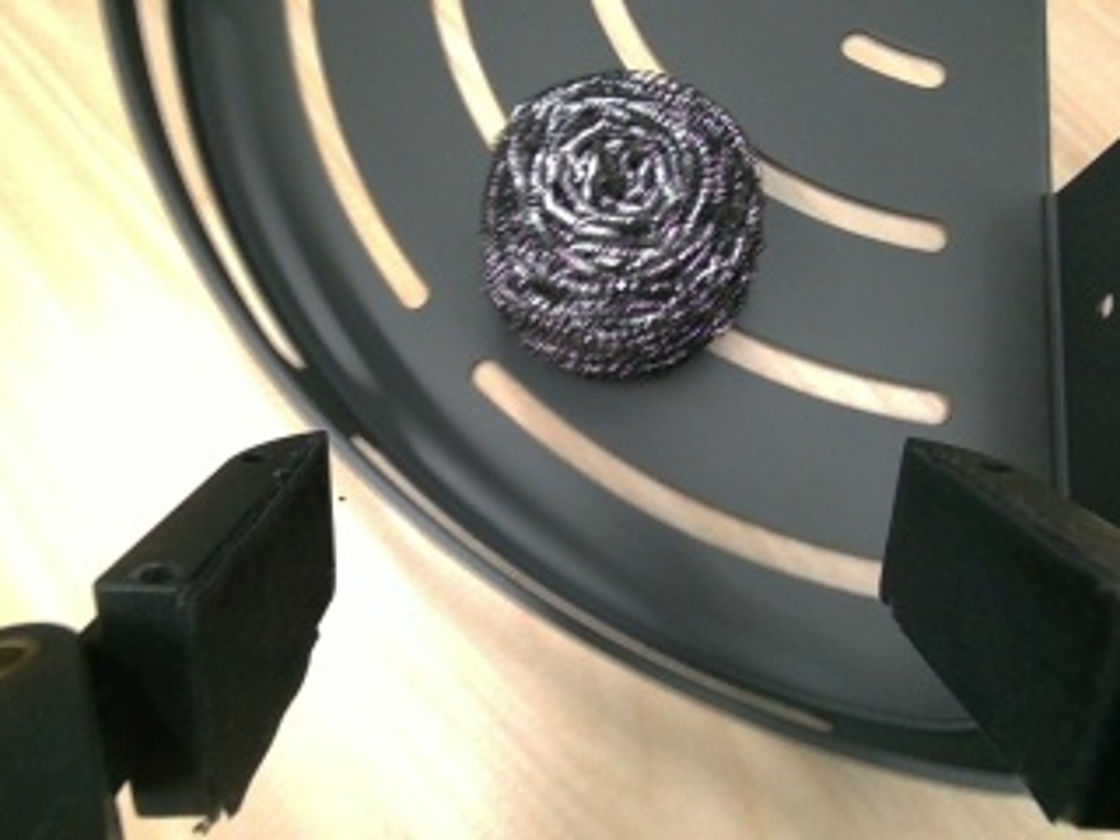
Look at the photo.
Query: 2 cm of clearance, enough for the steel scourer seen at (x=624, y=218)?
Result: no
